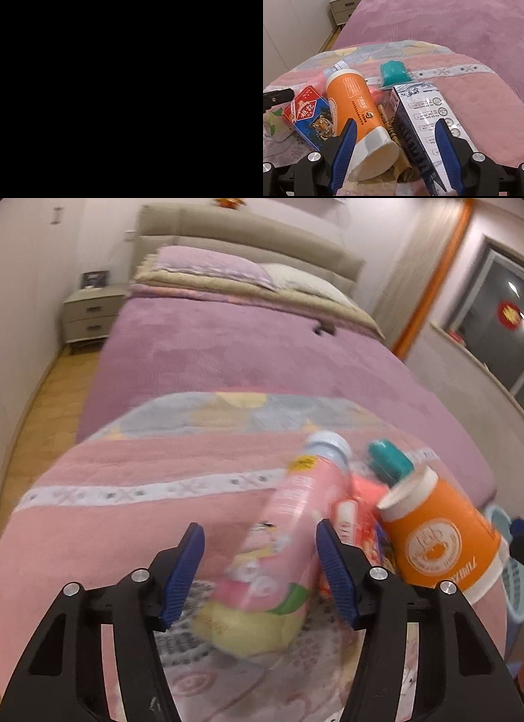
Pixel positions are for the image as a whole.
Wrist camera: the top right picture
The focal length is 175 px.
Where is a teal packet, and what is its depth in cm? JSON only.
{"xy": [393, 73], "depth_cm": 24.6}
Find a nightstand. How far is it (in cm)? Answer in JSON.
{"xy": [344, 6], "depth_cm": 183.1}
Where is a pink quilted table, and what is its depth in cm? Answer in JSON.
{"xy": [482, 90], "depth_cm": 23.3}
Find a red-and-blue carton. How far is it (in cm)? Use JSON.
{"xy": [310, 115], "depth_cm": 20.3}
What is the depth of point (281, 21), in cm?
111.8
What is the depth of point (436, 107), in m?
0.187
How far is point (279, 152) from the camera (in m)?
0.215
